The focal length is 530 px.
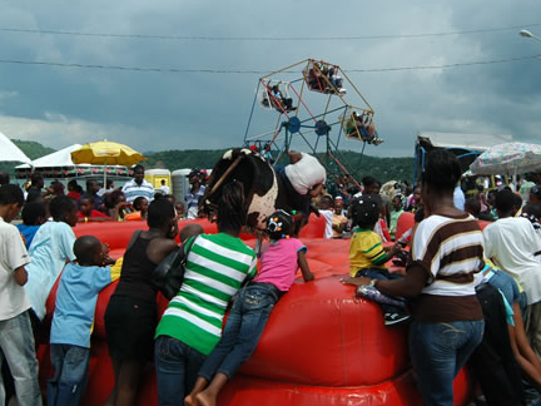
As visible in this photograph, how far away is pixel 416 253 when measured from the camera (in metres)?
2.53

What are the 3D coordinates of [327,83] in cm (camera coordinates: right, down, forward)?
(210, -438, 1917)

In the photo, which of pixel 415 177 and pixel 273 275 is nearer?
pixel 273 275

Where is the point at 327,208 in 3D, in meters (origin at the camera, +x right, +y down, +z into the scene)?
(1.06, 0.10, 9.73)

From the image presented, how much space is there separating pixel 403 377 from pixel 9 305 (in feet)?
8.21

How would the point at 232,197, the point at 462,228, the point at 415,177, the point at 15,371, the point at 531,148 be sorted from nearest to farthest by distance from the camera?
the point at 462,228 → the point at 232,197 → the point at 15,371 → the point at 531,148 → the point at 415,177

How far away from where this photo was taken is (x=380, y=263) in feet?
10.9

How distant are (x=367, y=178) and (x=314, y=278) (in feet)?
12.8

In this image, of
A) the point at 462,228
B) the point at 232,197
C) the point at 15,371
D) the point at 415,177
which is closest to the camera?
the point at 462,228

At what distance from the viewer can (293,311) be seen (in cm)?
284

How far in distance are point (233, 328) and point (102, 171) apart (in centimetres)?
1833

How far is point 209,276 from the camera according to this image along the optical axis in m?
2.79

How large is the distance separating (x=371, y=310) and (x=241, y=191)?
958 millimetres

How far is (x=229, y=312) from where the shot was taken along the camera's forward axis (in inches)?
113

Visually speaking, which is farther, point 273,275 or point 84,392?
point 84,392

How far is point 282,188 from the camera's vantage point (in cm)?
482

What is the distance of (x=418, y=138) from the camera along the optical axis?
64.2ft

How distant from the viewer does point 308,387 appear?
2801 mm

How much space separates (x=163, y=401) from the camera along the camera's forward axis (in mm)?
2770

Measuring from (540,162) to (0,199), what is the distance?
34.5 ft

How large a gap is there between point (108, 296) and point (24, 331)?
0.59m

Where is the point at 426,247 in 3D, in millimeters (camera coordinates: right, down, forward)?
(745, 212, 2478)

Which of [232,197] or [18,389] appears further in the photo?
[18,389]
